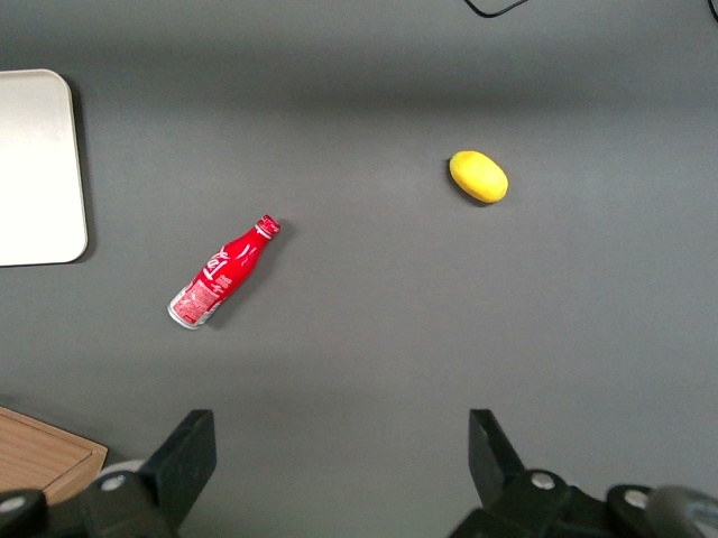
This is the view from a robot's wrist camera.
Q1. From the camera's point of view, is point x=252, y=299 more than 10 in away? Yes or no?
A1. yes

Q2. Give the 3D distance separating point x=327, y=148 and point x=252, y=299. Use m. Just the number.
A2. 0.222

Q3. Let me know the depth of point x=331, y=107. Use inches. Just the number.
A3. 22.4

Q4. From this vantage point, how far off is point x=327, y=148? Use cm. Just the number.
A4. 57.3

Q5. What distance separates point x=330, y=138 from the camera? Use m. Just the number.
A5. 0.572

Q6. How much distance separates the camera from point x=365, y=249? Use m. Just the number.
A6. 0.589

